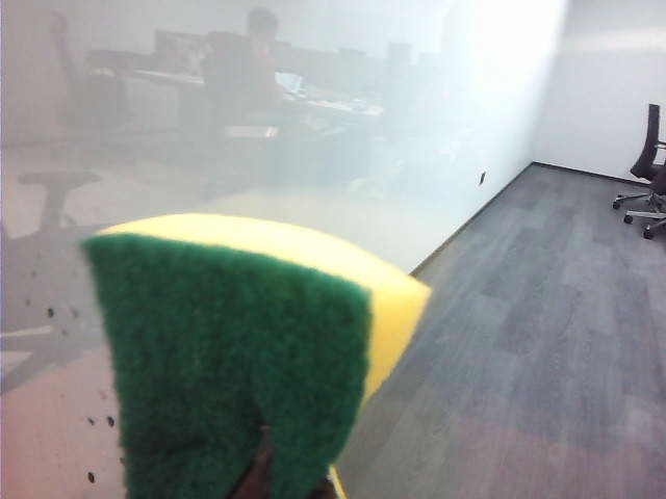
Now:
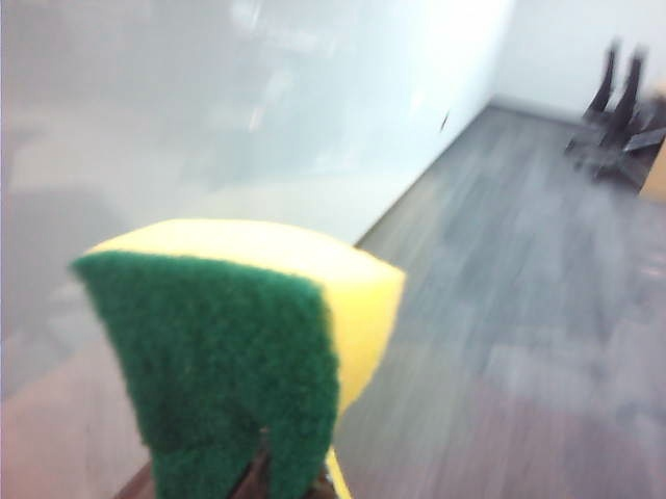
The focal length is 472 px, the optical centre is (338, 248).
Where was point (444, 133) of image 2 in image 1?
[484, 188]
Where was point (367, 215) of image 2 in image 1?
[404, 263]
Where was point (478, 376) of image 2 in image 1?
[524, 430]
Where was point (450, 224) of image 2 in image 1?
[491, 274]
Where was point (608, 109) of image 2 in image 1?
[657, 162]
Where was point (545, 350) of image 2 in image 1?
[600, 404]
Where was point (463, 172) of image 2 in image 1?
[505, 225]
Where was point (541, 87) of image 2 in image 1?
[584, 144]
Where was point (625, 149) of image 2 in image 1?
out of view
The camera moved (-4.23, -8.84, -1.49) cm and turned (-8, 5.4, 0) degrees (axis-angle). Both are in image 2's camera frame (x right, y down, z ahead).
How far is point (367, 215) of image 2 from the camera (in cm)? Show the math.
Match in image 1: (404, 263)
Lens distortion: small
Without the rotation = (404, 263) rotated by (8, -5.4, 0) degrees = (359, 197)
Shift in y = 197 - 215 = -18 px
Pixels from centre = 197 - 248 = -51 px
Depth = (focal length * move down - pixels from centre * move ahead) / shift = (472 * (-8.84) - (-51) * (-1.49)) / (-18) = (-4172.48 - 75.99) / (-18) = -4248.47 / (-18) = 236.0 cm
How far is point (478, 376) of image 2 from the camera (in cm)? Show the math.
Match in image 1: (524, 430)
Lens distortion: small
Without the rotation = (524, 430) rotated by (8, -5.4, 0) degrees = (468, 353)
Shift in y = 353 - 376 = -23 px
Pixels from centre = 353 - 248 = 105 px
Depth = (focal length * move down - pixels from centre * move ahead) / shift = (472 * (-8.84) - 105 * (-1.49)) / (-23) = (-4172.48 - (-156.45)) / (-23) = -4016.03 / (-23) = 174.6 cm
